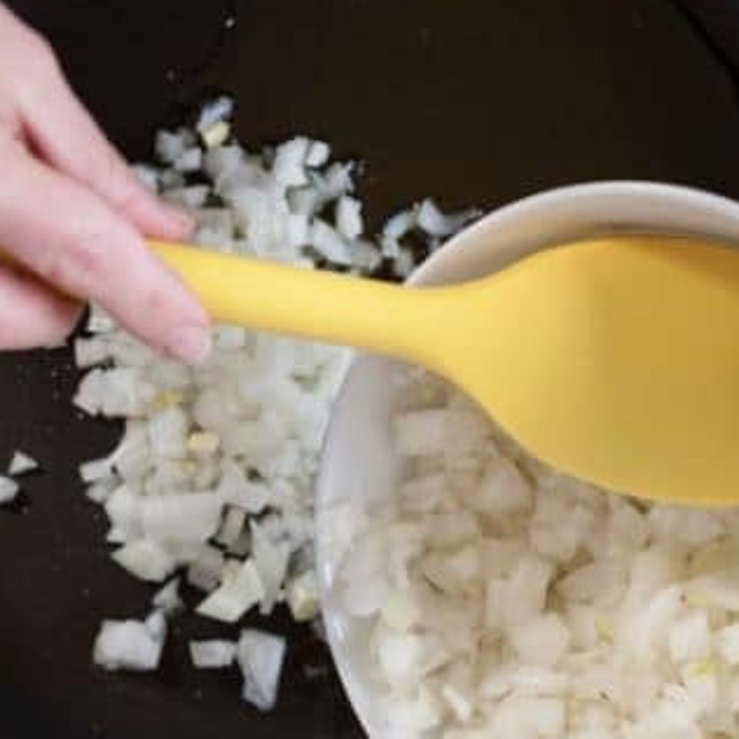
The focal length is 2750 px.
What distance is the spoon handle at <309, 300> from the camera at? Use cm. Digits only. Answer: 66
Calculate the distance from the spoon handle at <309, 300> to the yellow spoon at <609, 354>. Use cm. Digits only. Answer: 8
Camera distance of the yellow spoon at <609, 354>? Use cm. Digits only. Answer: 68
